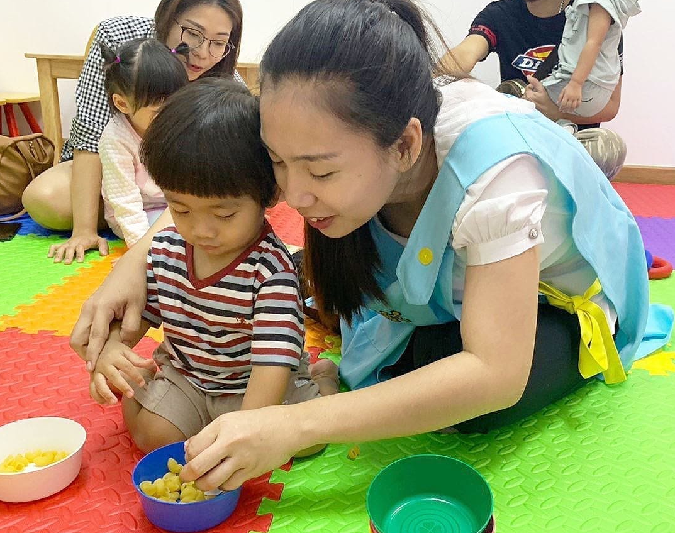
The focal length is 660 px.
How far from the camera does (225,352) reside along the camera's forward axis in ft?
3.11

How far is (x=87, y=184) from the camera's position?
1940mm

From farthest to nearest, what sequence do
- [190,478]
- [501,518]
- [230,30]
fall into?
1. [230,30]
2. [501,518]
3. [190,478]

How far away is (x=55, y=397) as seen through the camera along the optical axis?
1.11 meters

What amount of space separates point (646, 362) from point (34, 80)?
2961mm

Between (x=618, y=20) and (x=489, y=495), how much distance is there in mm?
1847

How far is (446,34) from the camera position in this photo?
9.24ft

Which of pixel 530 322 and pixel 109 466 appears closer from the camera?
pixel 530 322

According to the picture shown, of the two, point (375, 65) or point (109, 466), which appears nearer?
point (375, 65)

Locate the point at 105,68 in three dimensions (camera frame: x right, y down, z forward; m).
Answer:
(-0.64, -0.55, 1.82)

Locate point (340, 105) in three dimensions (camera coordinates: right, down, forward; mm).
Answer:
(3, -174, 711)

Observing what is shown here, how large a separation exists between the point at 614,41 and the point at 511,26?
0.35 meters

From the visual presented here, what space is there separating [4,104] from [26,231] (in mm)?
1193

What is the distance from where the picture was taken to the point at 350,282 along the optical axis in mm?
981

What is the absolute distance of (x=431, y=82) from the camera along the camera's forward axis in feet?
2.64

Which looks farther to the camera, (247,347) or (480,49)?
(480,49)

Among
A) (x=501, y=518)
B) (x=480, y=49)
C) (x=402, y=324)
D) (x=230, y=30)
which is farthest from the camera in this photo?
(x=480, y=49)

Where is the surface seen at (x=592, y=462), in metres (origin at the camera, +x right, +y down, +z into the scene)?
(0.38, 0.29, 0.97)

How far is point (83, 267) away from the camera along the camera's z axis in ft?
5.78

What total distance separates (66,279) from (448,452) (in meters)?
1.11

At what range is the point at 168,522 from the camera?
0.79m

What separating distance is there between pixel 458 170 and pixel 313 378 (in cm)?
48

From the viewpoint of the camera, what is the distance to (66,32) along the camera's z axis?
3031mm
